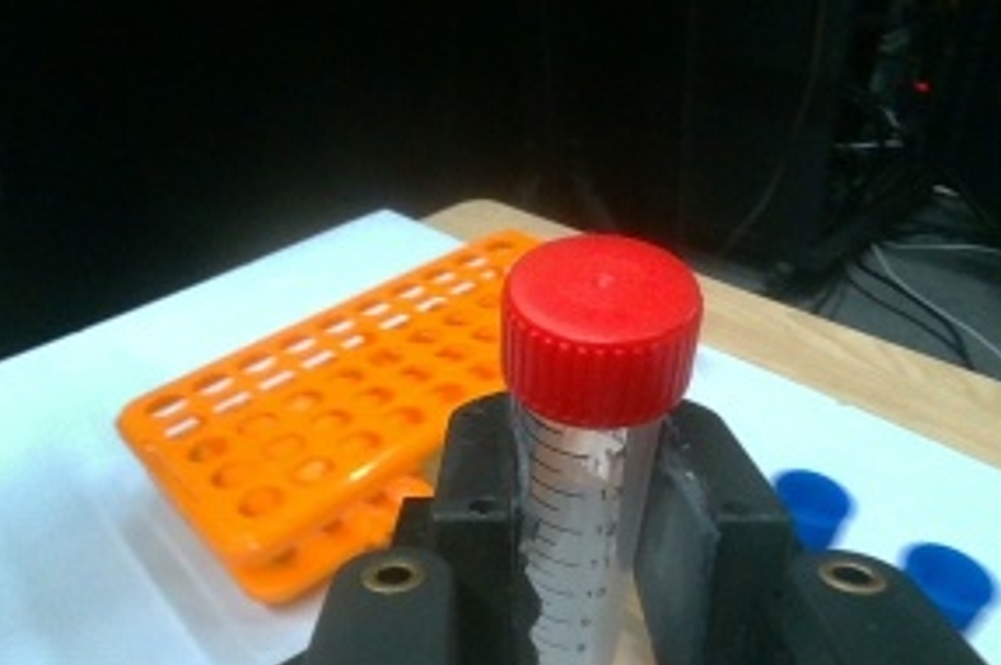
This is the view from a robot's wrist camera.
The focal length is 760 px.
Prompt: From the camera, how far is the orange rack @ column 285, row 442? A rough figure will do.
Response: I'd estimate 12 inches.

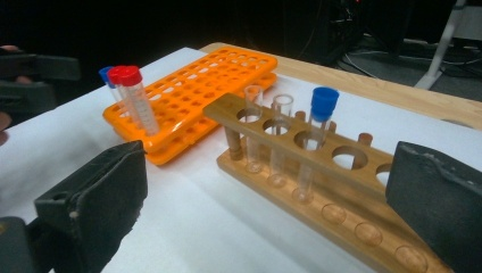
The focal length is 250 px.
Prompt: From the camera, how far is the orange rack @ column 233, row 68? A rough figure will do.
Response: I'd estimate 15 inches.

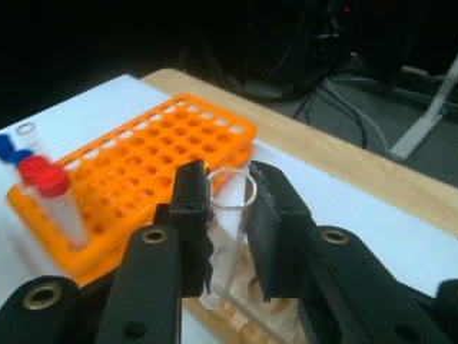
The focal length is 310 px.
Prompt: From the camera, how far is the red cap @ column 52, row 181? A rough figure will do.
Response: I'd estimate 7 inches.

